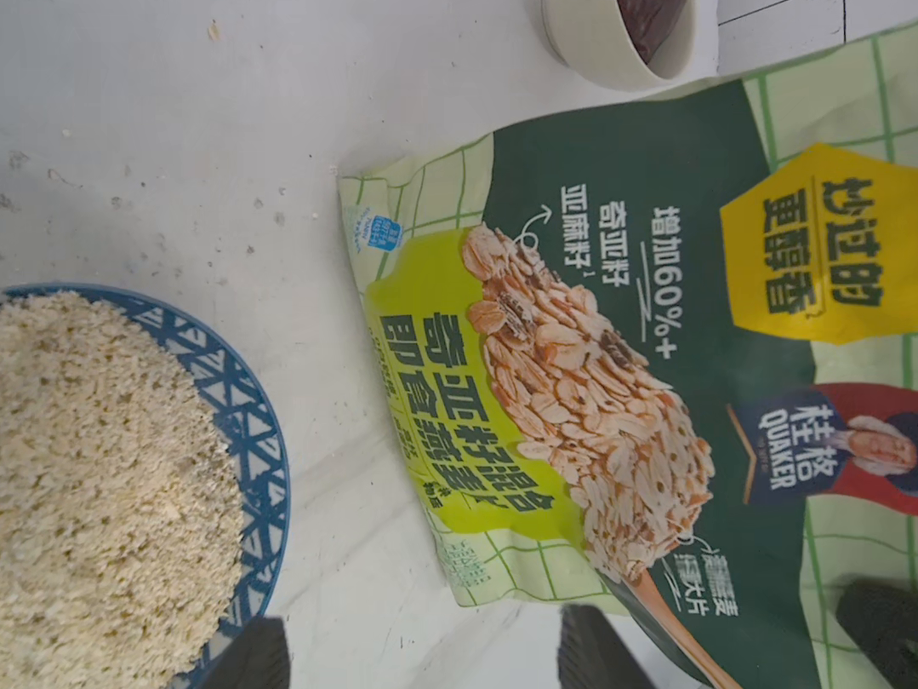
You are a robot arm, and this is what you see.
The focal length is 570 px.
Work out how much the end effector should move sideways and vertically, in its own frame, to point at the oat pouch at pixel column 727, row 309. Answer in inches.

right: 3.4 in and up: 0.8 in

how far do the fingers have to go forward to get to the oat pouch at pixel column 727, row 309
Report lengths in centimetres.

6.9 cm

